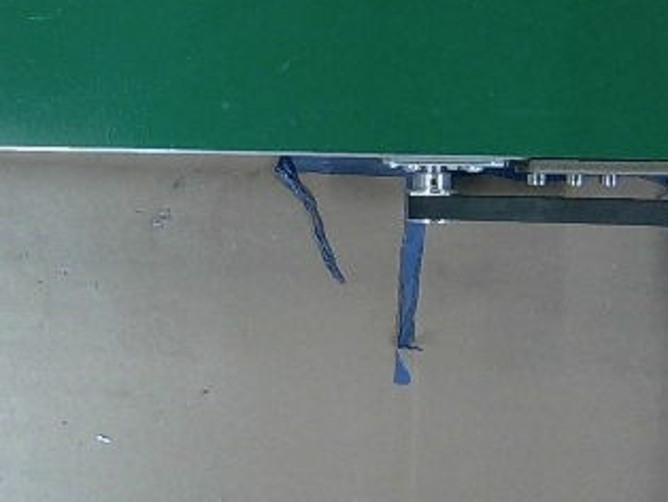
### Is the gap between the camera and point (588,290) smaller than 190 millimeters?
no

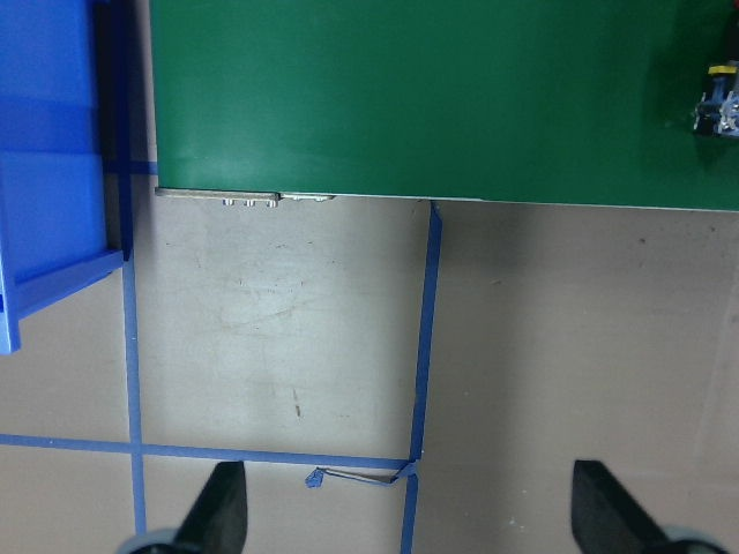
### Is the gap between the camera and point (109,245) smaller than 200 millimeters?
no

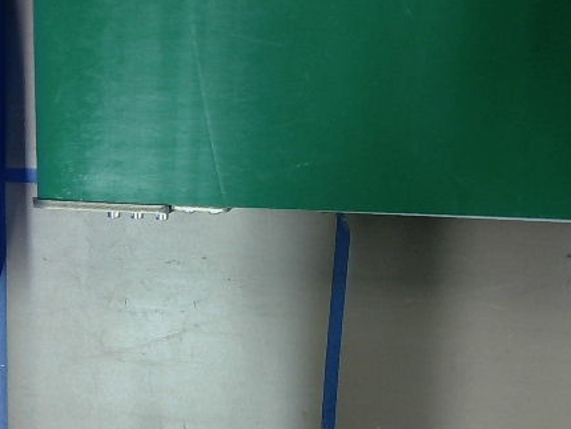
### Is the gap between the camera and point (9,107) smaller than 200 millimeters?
no

